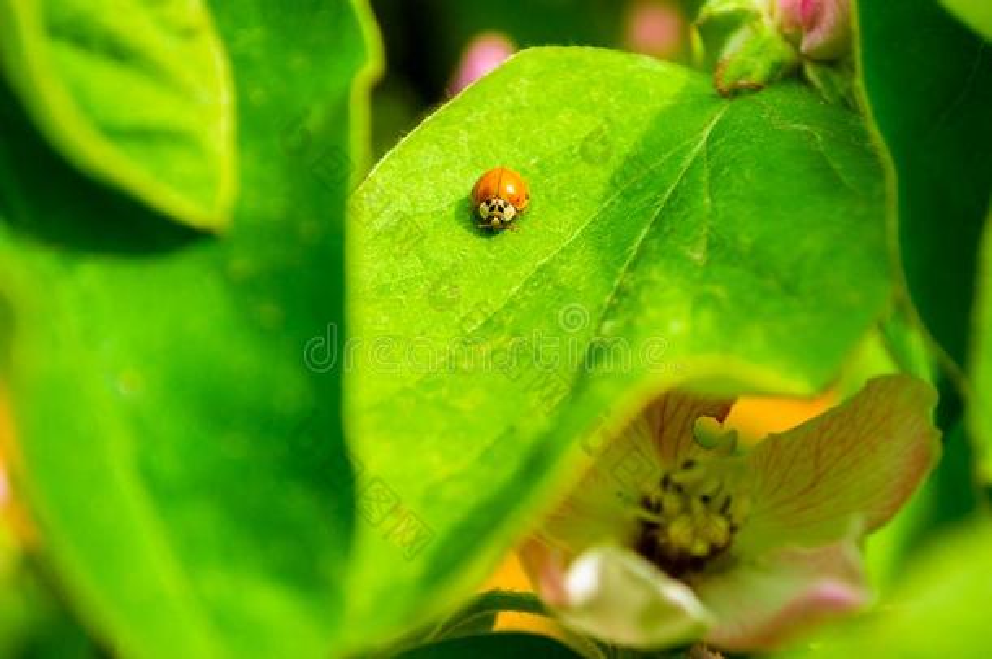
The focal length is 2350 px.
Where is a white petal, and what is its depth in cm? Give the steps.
Position in the image: (630, 601)
Opposite edges: (565, 580), (709, 627)
Span in pixels = √((709 − 565)² + (627 − 580)²) = 151 px
Actual span ≈ 1.3 cm
Depth = focal length × actual span ÷ span in pixels = 2350 × 1.3 ÷ 151 = 20.2 cm
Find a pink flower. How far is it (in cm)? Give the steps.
Position in the image: (732, 523)
Opposite edges: (540, 591), (937, 445)
Span in pixels = √((937 − 540)² + (591 − 445)²) = 423 px
Actual span ≈ 4.1 cm
Depth = focal length × actual span ÷ span in pixels = 2350 × 4.1 ÷ 423 = 22.8 cm
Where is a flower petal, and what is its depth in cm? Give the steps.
Position in the image: (841, 467)
Opposite edges: (735, 541), (935, 399)
Span in pixels = √((935 − 735)² + (541 − 399)²) = 245 px
Actual span ≈ 2.4 cm
Depth = focal length × actual span ÷ span in pixels = 2350 × 2.4 ÷ 245 = 23.0 cm
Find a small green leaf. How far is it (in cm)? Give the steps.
Position in the image: (581, 292)
Opposite edges: (352, 565), (830, 106)
Span in pixels = √((830 − 352)² + (565 − 106)²) = 663 px
Actual span ≈ 5.9 cm
Depth = focal length × actual span ÷ span in pixels = 2350 × 5.9 ÷ 663 = 20.9 cm
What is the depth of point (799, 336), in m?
0.195
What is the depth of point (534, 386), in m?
0.198
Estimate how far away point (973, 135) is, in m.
0.221
